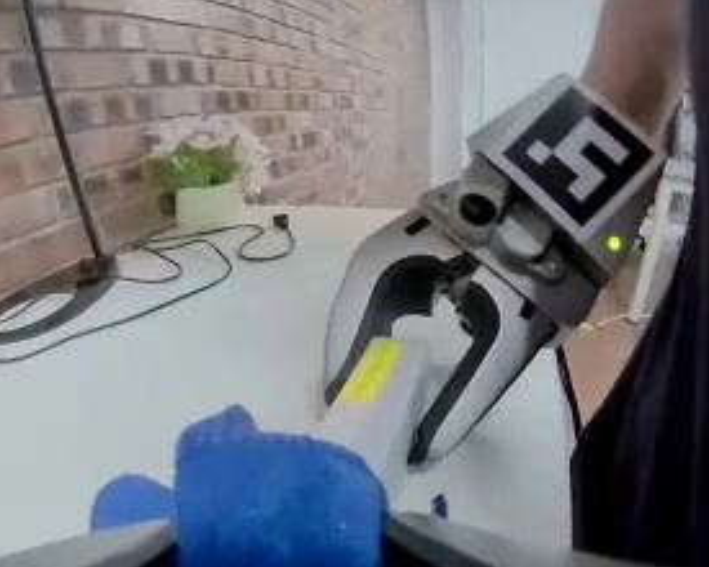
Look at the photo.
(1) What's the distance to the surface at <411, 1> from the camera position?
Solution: 2481 millimeters
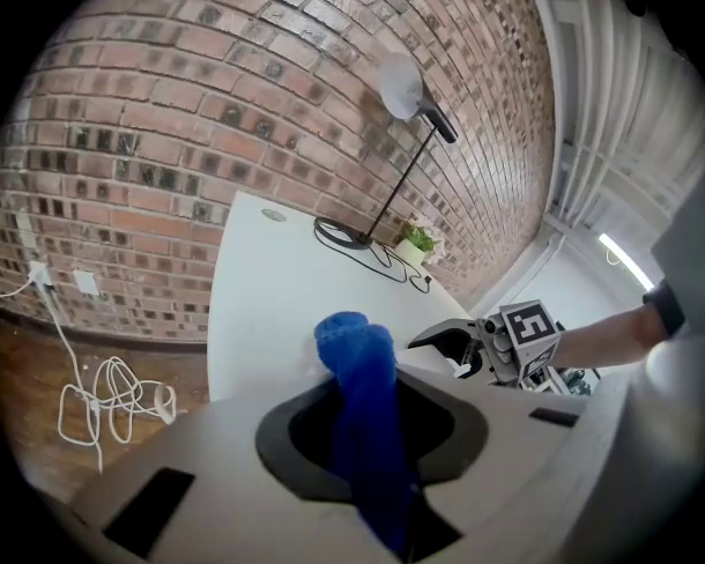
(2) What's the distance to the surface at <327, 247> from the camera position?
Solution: 386 millimeters
